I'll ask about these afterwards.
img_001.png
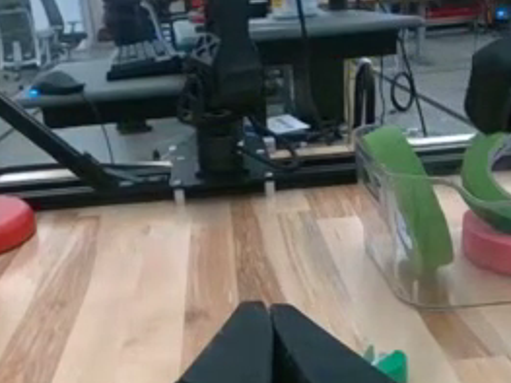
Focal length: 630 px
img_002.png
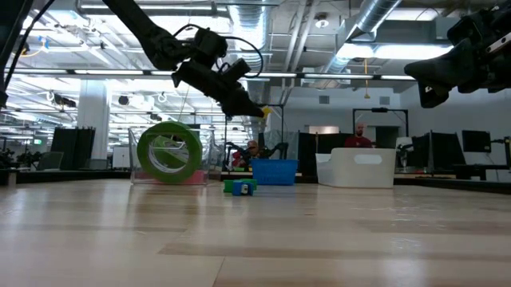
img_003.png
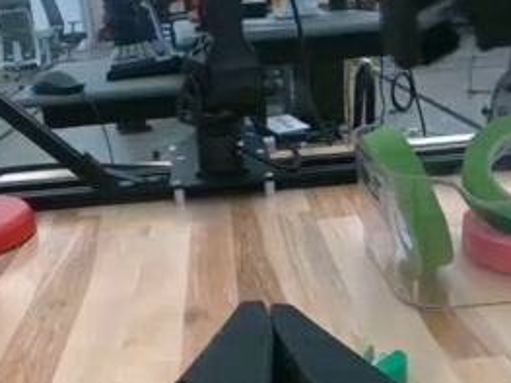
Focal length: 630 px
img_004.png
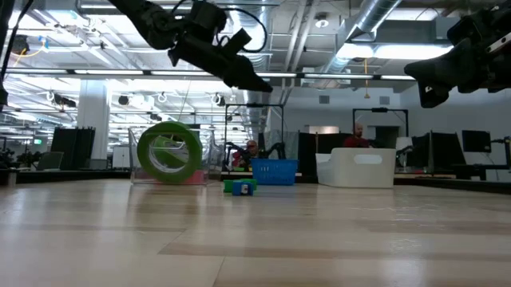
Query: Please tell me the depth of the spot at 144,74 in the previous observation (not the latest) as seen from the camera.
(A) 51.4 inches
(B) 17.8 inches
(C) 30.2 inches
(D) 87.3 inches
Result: A
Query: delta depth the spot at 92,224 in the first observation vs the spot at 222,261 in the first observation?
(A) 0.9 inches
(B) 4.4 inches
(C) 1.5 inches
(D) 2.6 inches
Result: B
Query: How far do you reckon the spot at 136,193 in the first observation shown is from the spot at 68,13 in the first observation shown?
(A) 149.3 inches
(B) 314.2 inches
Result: A
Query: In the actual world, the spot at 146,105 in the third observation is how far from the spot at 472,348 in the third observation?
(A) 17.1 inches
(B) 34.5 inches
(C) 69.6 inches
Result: B
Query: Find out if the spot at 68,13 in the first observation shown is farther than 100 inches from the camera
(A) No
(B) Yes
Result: B
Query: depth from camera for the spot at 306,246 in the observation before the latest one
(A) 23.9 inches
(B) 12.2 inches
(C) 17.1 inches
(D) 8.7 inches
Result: A
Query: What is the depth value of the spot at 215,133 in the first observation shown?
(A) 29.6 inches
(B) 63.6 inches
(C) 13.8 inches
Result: A
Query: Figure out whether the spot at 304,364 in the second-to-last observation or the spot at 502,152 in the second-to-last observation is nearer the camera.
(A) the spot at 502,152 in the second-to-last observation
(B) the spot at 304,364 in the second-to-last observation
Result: B
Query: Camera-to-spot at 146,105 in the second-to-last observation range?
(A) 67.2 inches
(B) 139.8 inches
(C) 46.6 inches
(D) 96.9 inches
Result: C
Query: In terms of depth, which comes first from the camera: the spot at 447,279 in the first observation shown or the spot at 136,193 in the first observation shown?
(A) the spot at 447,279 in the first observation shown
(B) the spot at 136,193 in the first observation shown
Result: A
